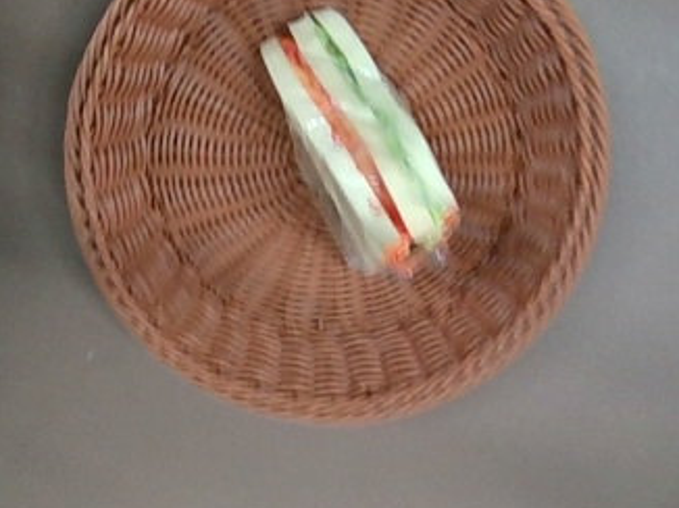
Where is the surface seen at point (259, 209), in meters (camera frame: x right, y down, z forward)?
(-0.049, -0.027, 0.483)

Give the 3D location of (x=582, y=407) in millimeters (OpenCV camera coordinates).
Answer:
(158, 100, 538)

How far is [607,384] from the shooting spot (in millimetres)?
534

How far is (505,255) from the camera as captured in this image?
486 mm

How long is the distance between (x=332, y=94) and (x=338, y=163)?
0.131 feet

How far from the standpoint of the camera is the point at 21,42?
46.7 cm

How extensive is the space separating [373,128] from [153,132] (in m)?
0.148

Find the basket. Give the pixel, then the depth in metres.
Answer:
(161, 221), 0.485 metres

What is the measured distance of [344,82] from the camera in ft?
1.352

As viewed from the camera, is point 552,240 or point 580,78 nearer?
point 580,78

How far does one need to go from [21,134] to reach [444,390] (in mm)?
296

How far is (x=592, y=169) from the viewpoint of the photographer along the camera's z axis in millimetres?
442

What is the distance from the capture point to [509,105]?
47.5 cm

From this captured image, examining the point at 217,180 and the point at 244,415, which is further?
the point at 244,415

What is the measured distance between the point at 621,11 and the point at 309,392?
0.287 meters

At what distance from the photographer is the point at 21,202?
49.1 centimetres

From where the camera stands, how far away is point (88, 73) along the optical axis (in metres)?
0.421

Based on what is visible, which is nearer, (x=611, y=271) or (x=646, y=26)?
(x=646, y=26)
